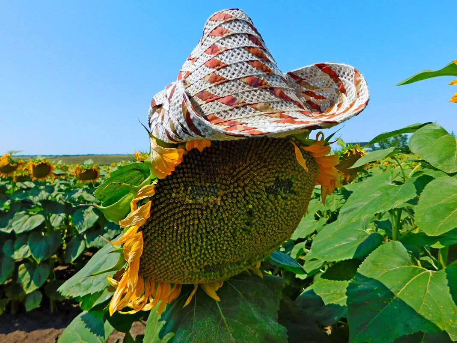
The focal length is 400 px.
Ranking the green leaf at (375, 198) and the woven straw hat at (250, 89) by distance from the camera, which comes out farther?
That's the green leaf.

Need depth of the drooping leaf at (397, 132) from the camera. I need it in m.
Depth: 0.874 meters.

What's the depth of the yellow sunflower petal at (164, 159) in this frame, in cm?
It's roughly 53.9 centimeters from the lens.

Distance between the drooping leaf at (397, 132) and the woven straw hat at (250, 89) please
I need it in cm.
Around 45.2 centimeters, point to point.

